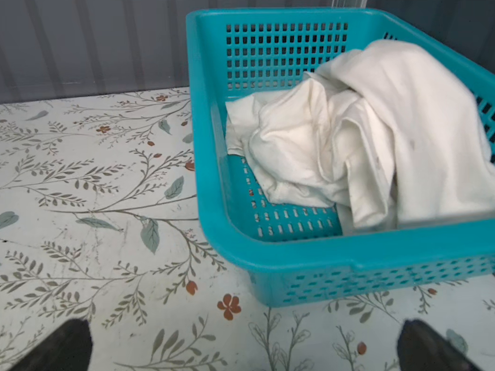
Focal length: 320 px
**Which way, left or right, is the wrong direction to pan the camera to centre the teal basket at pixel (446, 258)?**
Left.

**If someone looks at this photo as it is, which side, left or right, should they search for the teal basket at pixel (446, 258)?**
Right.

